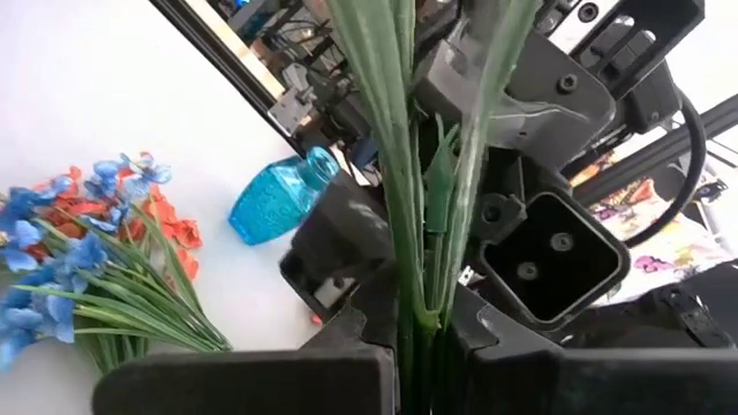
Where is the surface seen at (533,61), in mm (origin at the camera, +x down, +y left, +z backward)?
(-52, -56, -129)

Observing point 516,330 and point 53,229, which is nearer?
point 516,330

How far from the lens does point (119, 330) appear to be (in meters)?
0.239

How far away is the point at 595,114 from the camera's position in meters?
0.123

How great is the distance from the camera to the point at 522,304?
6.59 inches

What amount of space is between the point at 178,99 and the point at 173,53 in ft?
0.298

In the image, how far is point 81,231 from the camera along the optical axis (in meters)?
0.253

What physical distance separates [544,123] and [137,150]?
375 millimetres

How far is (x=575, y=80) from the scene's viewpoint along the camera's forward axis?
4.91 inches

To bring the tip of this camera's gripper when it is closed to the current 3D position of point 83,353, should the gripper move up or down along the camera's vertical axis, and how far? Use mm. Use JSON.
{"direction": "down", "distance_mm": 73}

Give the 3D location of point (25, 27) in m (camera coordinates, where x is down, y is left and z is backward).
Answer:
(-0.168, 0.315, -0.337)

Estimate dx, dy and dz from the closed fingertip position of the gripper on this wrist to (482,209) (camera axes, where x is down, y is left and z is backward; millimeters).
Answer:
(-20, -35, -44)

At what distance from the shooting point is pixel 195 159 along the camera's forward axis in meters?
0.422

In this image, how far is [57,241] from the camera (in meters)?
0.228

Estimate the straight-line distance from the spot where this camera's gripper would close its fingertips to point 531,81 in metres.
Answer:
0.081

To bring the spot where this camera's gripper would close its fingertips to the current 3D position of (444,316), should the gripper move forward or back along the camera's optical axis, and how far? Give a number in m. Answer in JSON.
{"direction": "back", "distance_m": 0.038}

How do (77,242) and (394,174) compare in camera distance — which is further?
(77,242)

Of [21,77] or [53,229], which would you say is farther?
[21,77]

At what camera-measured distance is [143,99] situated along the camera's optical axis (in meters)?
0.406

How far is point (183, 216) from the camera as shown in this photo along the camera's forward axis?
1.205 feet

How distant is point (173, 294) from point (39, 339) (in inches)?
3.16

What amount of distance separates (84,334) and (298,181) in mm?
213

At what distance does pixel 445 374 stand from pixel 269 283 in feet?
1.211

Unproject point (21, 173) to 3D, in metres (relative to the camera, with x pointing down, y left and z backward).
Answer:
(-0.027, 0.255, -0.269)

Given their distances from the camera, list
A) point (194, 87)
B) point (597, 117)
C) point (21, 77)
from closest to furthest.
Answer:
point (597, 117), point (21, 77), point (194, 87)

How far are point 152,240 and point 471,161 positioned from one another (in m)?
0.286

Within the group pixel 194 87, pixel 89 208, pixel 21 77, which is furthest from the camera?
pixel 194 87
